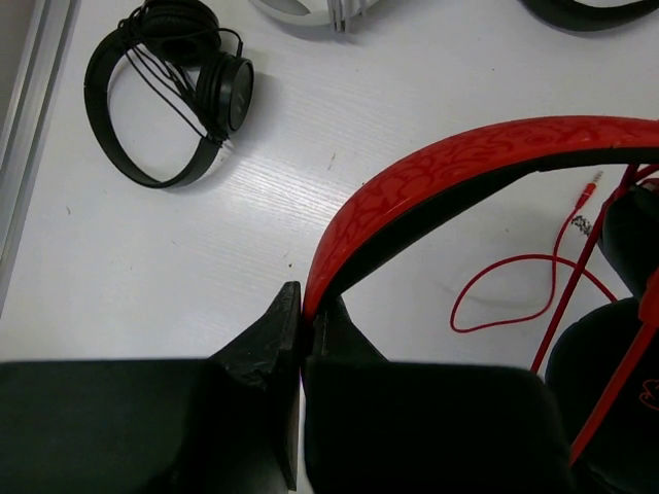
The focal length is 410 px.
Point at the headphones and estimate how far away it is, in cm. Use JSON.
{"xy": [179, 31], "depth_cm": 34.2}
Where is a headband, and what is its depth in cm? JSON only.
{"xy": [113, 46], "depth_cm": 38.0}
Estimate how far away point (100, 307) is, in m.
0.431
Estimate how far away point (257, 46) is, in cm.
39.4
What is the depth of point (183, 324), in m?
0.419
